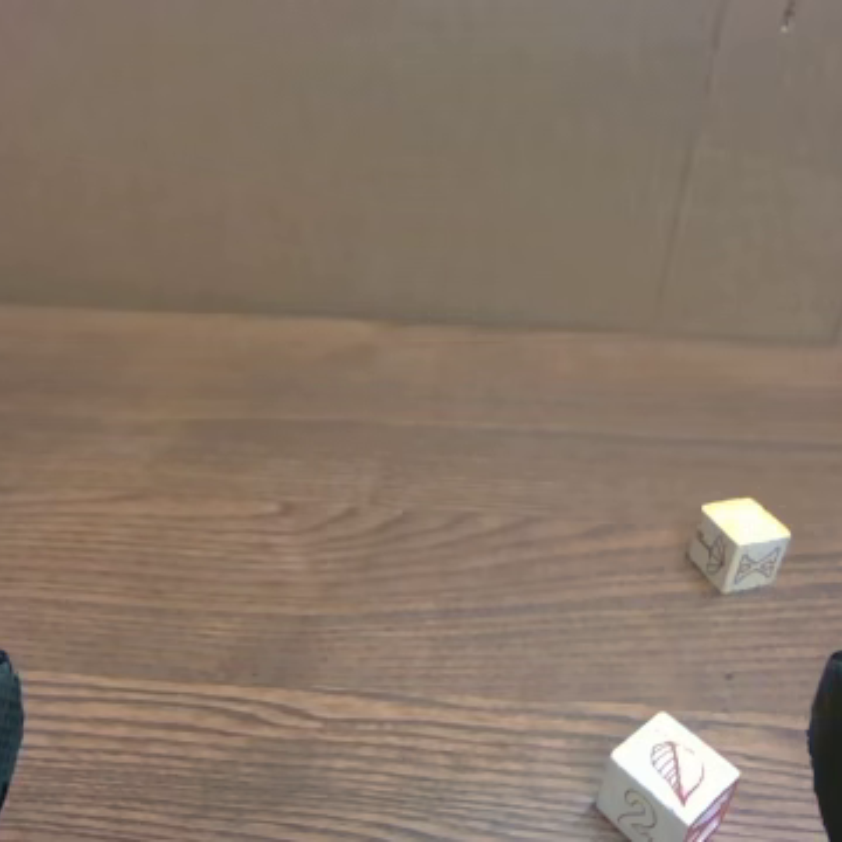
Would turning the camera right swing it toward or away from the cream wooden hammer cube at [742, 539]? toward
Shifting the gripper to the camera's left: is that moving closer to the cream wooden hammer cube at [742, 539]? no
